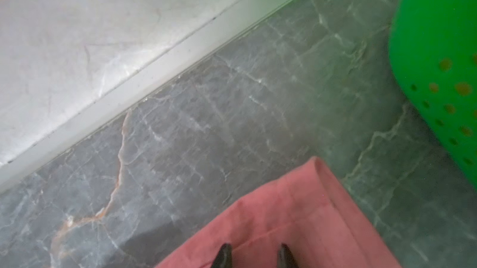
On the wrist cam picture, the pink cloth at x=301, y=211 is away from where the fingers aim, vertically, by 15mm up.
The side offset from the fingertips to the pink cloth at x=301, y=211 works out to 23mm to the right.
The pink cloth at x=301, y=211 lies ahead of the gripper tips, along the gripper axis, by 9mm.
